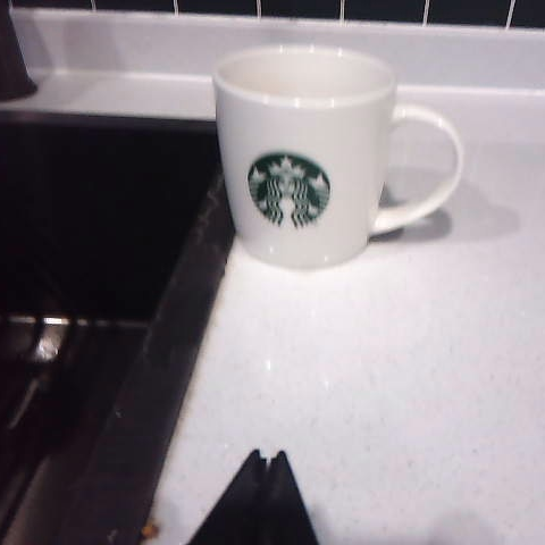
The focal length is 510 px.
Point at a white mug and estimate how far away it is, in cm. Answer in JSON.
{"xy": [307, 159], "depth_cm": 22.9}
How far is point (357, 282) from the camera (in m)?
0.26
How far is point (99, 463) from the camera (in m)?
0.17
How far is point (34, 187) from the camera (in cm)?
43.0
